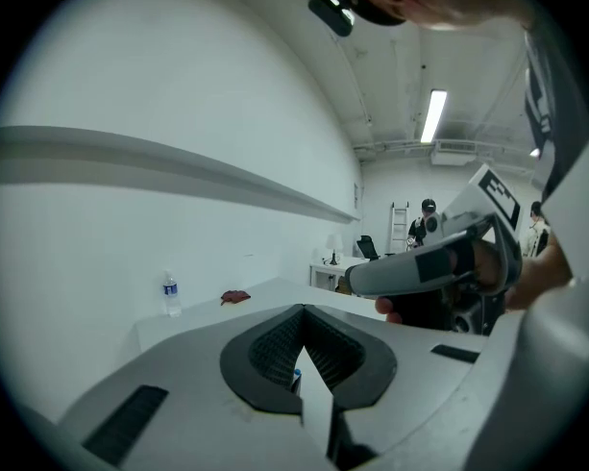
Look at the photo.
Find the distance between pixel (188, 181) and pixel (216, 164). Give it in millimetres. 144 millimetres.
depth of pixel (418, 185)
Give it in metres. 2.534 metres.
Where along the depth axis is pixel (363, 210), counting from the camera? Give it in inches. 126.5 inches.
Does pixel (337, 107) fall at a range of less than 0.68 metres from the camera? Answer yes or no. No.
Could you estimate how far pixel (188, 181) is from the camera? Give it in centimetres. 53.6 centimetres.
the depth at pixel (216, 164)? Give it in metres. 0.554 metres.
